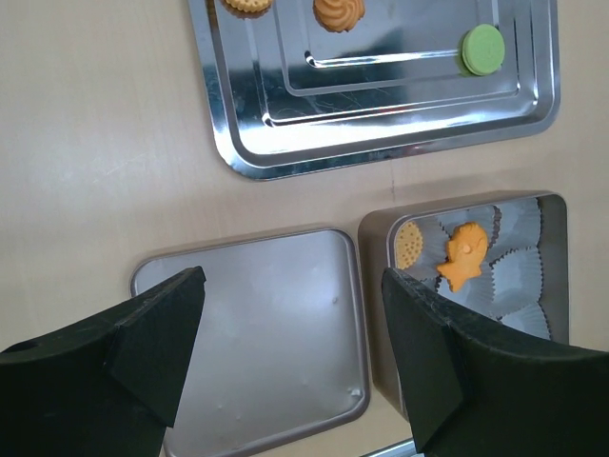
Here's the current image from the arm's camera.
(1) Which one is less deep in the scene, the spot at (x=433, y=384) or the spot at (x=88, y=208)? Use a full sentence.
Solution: For the spot at (x=433, y=384) versus the spot at (x=88, y=208), closer to the camera is the spot at (x=433, y=384).
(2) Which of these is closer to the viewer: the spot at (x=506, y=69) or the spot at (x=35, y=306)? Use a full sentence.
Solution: Of the spot at (x=506, y=69) and the spot at (x=35, y=306), nearest the camera position is the spot at (x=35, y=306).
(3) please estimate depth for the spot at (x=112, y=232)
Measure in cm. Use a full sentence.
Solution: The camera is separated from the spot at (x=112, y=232) by 27.5 cm.
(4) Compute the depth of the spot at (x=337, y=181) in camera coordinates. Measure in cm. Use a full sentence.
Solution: Measured from the camera, the spot at (x=337, y=181) is 32.5 cm away.
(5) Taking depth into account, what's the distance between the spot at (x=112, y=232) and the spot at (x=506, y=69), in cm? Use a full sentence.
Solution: In the real scene, the spot at (x=112, y=232) and the spot at (x=506, y=69) are separated by 38.9 cm, point to point.
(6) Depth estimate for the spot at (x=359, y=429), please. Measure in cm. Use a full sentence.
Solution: The depth of the spot at (x=359, y=429) is 36.1 cm.
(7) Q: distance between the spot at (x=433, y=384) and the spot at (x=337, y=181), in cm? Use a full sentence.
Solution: The spot at (x=337, y=181) lies at a distance from the spot at (x=433, y=384) of about 24.7 cm.
